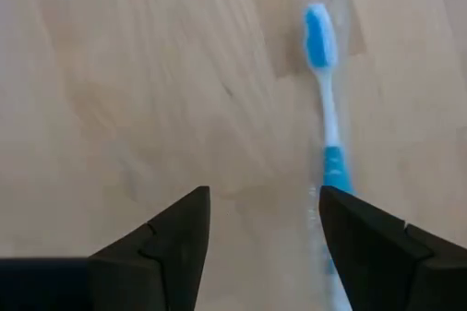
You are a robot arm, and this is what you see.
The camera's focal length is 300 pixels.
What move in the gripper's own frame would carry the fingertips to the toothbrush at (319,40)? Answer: right 29 mm, up 53 mm and forward 54 mm
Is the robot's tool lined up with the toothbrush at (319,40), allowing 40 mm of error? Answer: no
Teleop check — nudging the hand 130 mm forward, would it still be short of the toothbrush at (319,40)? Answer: no
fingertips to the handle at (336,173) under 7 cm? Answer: yes
